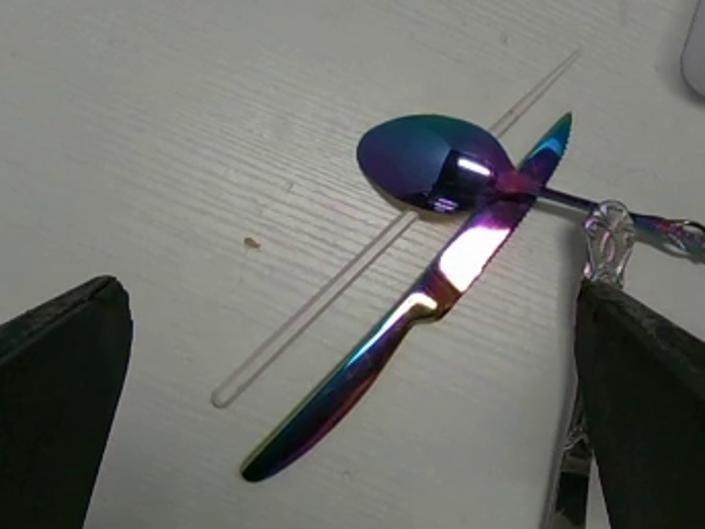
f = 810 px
Input: Depth estimate for point (437, 134), please.
Output: 13.8 inches
Input: Tell me the distance between the camera and point (58, 312).
Output: 4.9 inches
Input: Straight-line distance, point (58, 312) to point (341, 491)?
Output: 9.4 inches
Input: Distance of point (228, 390) from the lens?
Output: 13.4 inches
Input: Depth of point (341, 491) from the viewer?
Output: 13.5 inches
Input: what depth is point (115, 445) at
Output: 13.0 inches
Input: Give me the depth of point (341, 19).
Output: 14.3 inches
Input: How far into the scene is point (347, 505), counting from the camera?
Output: 13.5 inches
